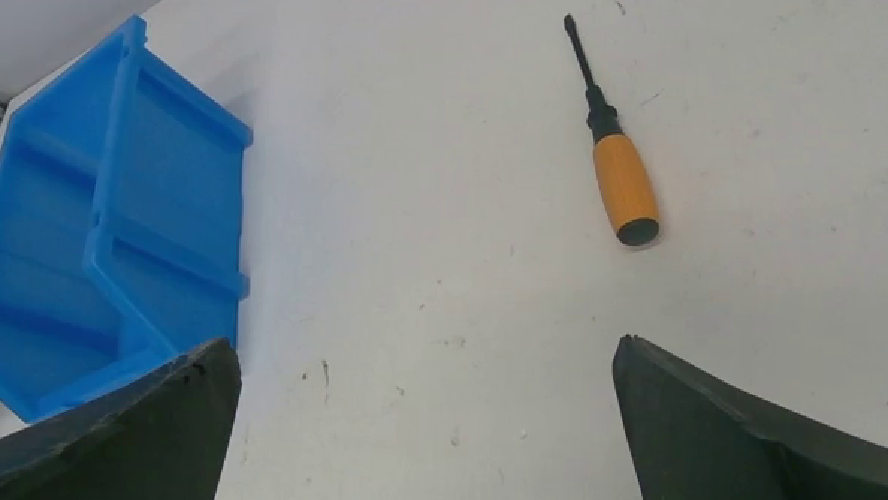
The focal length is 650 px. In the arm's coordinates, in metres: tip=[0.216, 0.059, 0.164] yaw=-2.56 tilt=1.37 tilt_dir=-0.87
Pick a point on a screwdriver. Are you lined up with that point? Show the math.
Screwdriver: at (621, 169)
Where the gripper would land if lowered vertically: (623, 452)
Offset right in the picture ≈ 0.021 m
Offset up in the picture ≈ 0.121 m
Picture right, in the arm's axes = (cos(yaw), sin(yaw)) = (cos(-2.56), sin(-2.56)) = (-0.836, -0.549)
Picture up, in the arm's axes = (-sin(yaw), cos(yaw)) = (0.549, -0.836)
Move = offset right · picture right + offset up · picture up = 0.021 · (-0.836, -0.549) + 0.121 · (0.549, -0.836) = (0.049, -0.113) m
Target = tip + move = (0.216, 0.059) + (0.049, -0.113) = (0.265, -0.054) m
Distance to move = √(0.049² + (-0.113)²) = 0.123 m
Lined up (within 0.02 m)? 0.123 ≥ 0.02, so no
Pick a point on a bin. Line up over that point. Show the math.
Bin: at (99, 252)
Where the gripper would land if lowered vertically: (623, 452)
Offset right in the picture ≈ -0.235 m
Offset up in the picture ≈ 0.111 m
Picture right, in the arm's axes = (cos(yaw), sin(yaw)) = (cos(-2.56), sin(-2.56)) = (-0.836, -0.549)
Picture up, in the arm's axes = (-sin(yaw), cos(yaw)) = (0.549, -0.836)
Move = offset right · picture right + offset up · picture up = -0.235 · (-0.836, -0.549) + 0.111 · (0.549, -0.836) = (0.257, 0.036) m
Target = tip + move = (0.216, 0.059) + (0.257, 0.036) = (0.473, 0.095) m
Distance to move = √(0.257² + 0.036²) = 0.260 m
Lined up before the move (within 0.02 m)? 0.260 ≥ 0.02, so no
